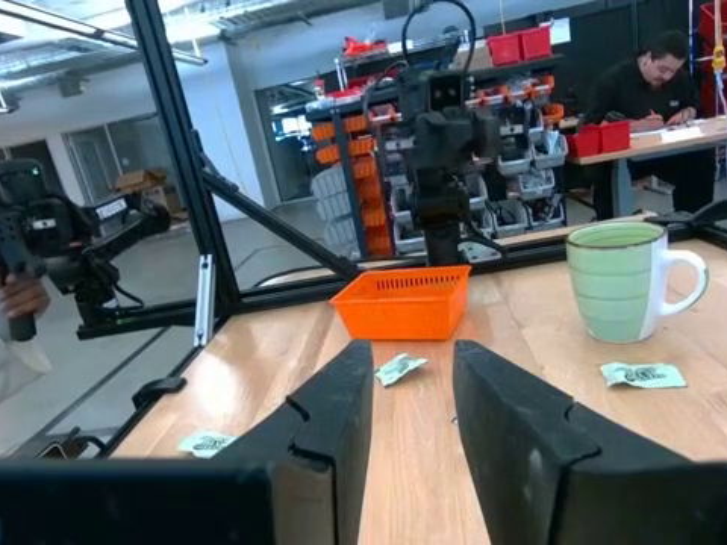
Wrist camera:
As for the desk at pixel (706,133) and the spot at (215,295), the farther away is the desk at pixel (706,133).
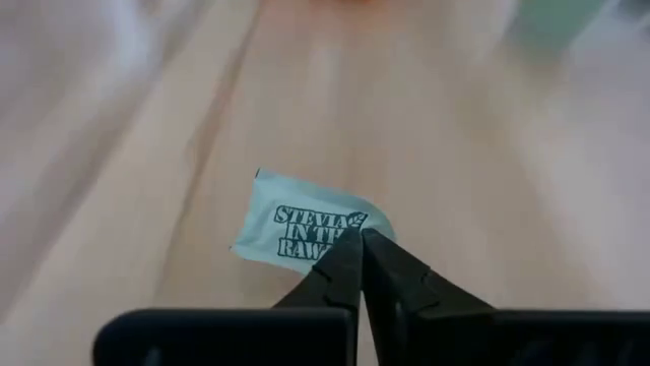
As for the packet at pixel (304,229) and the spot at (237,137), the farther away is the spot at (237,137).
